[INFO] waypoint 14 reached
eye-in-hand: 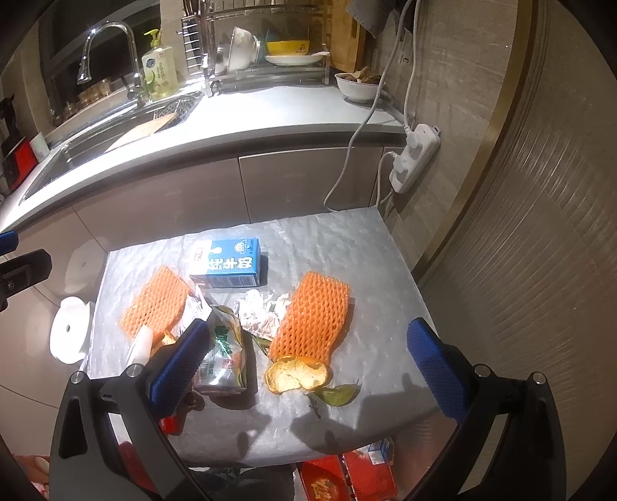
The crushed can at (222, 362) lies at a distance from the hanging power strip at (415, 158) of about 45 centimetres.
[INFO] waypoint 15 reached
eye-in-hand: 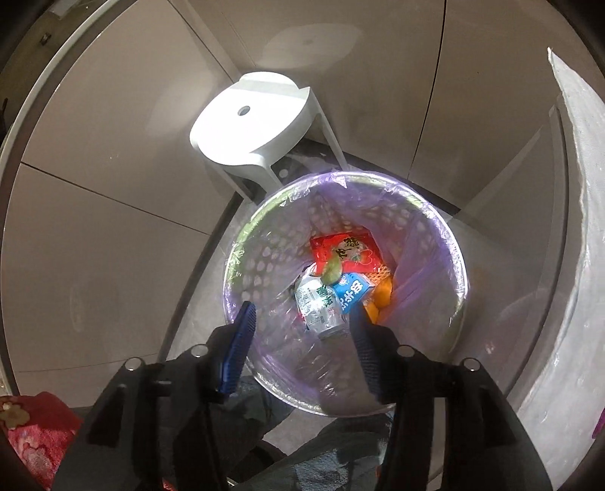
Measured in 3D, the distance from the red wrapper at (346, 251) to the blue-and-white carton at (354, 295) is 8 centimetres.
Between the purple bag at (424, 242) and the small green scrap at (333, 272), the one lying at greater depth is the small green scrap.
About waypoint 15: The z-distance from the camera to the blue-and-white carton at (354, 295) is 40 centimetres.
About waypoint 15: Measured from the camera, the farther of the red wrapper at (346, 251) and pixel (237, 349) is the red wrapper at (346, 251).
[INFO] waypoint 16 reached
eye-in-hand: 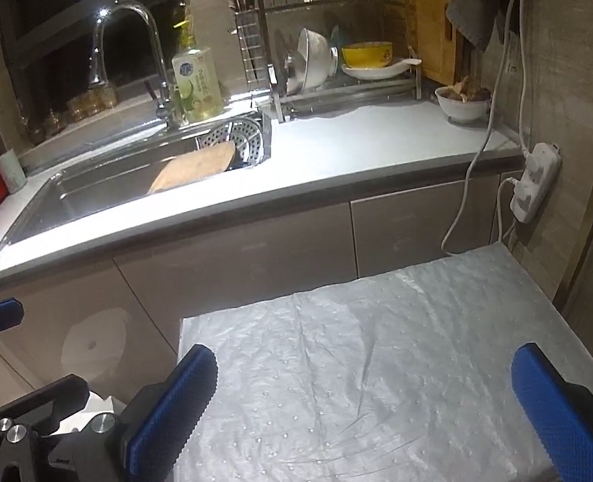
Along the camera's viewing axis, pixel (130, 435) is 8 centimetres out.
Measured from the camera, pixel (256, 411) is 43 centimetres away.
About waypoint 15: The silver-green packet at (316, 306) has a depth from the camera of 39 centimetres.
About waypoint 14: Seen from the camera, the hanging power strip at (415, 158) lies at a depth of 39 centimetres.
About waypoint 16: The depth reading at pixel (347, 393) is 43 centimetres.
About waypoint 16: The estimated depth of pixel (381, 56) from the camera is 75 centimetres.
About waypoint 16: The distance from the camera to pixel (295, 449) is 38 centimetres.
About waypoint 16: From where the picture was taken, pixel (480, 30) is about 44 centimetres away.
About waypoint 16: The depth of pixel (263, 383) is 47 centimetres.
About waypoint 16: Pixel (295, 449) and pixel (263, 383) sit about 11 centimetres from each other.
